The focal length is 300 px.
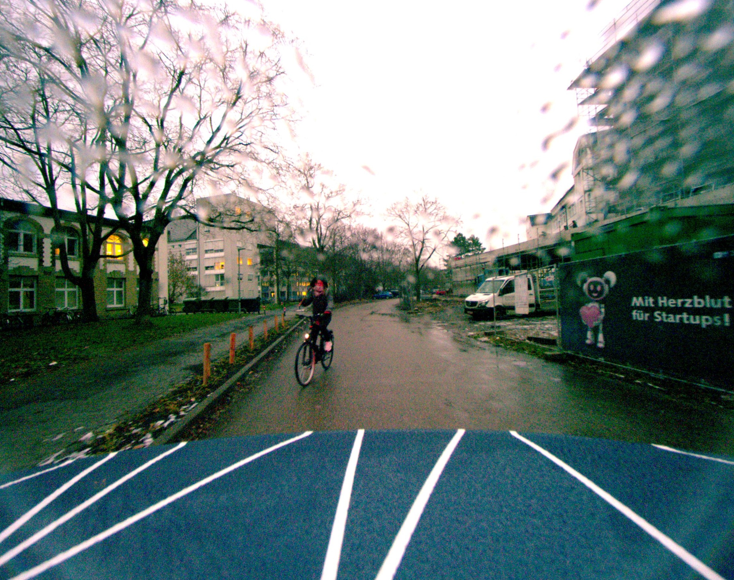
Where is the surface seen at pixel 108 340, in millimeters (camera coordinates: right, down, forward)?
(-9022, 1766, 10258)

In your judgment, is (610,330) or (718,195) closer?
(610,330)

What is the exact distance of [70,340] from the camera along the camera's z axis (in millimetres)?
10634

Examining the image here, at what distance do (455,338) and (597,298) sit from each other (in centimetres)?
570

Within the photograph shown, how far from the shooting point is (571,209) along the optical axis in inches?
2303

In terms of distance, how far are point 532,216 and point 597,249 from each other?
83247 millimetres

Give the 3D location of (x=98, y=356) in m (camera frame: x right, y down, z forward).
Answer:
(-7.00, 1.72, 7.67)

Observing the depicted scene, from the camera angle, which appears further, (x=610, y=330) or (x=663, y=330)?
(x=610, y=330)

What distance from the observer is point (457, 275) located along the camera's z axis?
45.9m

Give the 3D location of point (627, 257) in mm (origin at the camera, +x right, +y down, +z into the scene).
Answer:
(5133, -644, 5915)

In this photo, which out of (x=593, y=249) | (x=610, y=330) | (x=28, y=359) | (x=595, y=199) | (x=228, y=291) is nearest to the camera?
(x=610, y=330)

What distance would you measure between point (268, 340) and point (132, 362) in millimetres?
3576

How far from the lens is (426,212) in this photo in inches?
1146

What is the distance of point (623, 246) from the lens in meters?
6.03

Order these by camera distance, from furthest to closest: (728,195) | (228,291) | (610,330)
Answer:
(228,291)
(728,195)
(610,330)

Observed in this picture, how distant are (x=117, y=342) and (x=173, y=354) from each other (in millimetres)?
3999

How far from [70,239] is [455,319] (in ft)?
87.1

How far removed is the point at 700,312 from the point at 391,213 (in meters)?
25.1

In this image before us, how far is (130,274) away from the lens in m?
23.6

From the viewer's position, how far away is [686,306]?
3.90m

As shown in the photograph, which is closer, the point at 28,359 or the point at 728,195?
the point at 28,359

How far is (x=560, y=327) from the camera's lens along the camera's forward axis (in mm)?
6216

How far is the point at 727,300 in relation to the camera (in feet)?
11.4
